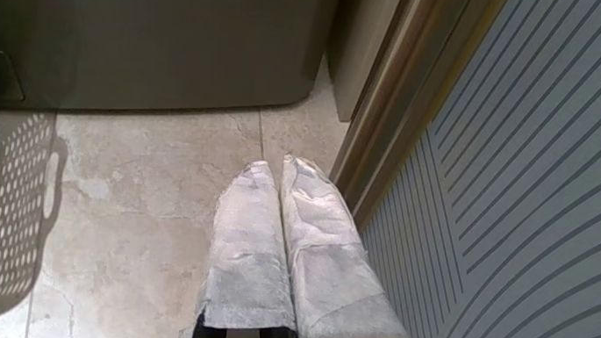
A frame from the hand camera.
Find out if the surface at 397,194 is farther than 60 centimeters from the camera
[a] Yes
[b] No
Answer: b
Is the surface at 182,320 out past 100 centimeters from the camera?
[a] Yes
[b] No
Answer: b
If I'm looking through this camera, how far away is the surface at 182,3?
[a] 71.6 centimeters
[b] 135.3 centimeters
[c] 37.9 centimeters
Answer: a
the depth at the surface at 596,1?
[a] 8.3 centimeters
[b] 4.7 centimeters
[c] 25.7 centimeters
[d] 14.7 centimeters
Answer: c
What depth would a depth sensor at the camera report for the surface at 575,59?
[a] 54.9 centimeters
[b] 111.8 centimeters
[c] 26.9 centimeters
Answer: c
